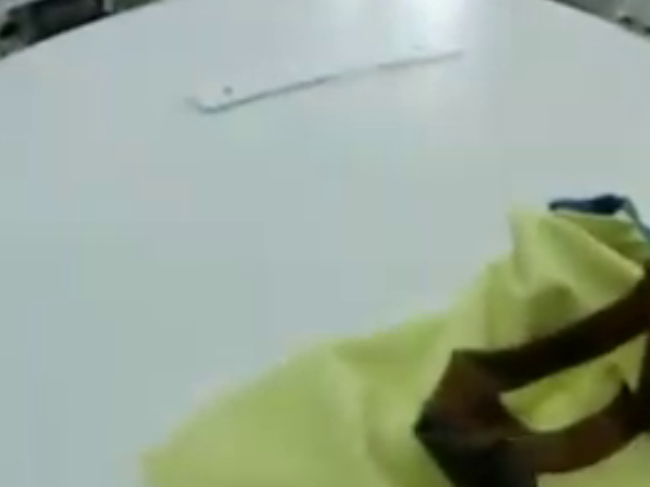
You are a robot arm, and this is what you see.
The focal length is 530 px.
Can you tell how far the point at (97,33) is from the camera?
76.4 cm
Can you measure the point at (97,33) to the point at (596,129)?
75.2 cm
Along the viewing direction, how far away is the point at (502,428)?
16.4 cm
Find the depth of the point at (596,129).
40.1 cm
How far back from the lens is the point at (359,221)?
29.5 cm
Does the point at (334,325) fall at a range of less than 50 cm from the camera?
yes
